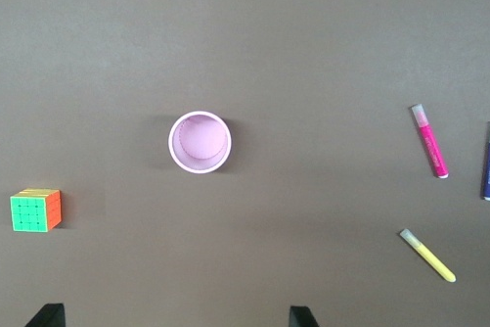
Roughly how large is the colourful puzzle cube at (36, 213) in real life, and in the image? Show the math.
True span ~ 7.2 cm
Edges: (36, 189), (36, 231)
Span in the image = 231 - 189 = 42 px
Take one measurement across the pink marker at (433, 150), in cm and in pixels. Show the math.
True span ~ 13.0 cm
Edges: (416, 104), (443, 177)
Span in the image = sqrt((443 - 416)**2 + (177 - 104)**2) = 78 px
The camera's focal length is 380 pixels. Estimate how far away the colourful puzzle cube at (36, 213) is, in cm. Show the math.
Distance = focal length * true span / span in the image = 380 * 7.2 / 42 = 65.1 cm
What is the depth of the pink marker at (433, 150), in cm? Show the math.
Distance = focal length * true span / span in the image = 380 * 13.0 / 78 = 63.3 cm
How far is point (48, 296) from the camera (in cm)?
72.3
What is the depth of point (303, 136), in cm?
63.4
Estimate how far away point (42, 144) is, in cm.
65.9
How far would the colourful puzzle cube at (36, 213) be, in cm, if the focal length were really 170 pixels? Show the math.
Distance = focal length * true span / span in the image = 170 * 7.2 / 42 = 29.1 cm
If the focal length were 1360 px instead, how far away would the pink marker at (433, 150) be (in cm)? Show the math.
Distance = focal length * true span / span in the image = 1360 * 13.0 / 78 = 226.7 cm
